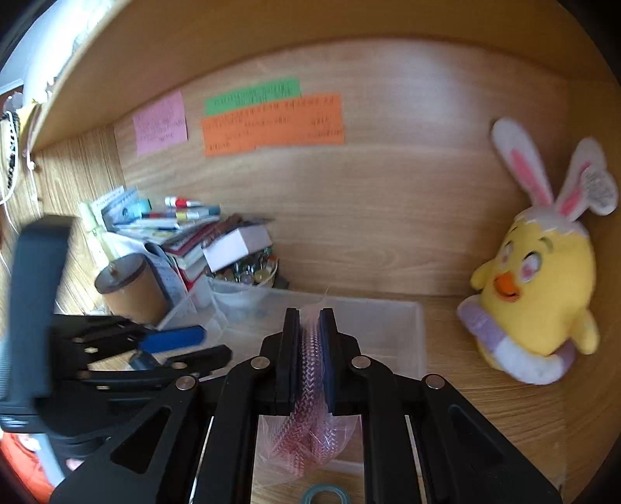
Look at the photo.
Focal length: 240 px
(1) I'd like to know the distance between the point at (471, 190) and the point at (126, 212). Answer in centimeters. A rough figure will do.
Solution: 56 centimeters
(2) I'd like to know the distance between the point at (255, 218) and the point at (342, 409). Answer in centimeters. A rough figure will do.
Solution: 32 centimeters
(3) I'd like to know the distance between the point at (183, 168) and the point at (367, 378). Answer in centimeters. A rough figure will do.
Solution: 40 centimeters
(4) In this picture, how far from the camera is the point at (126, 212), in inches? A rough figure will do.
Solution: 14 inches
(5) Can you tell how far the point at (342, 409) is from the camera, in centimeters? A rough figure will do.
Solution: 6 centimeters
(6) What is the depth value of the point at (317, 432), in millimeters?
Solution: 82 millimeters
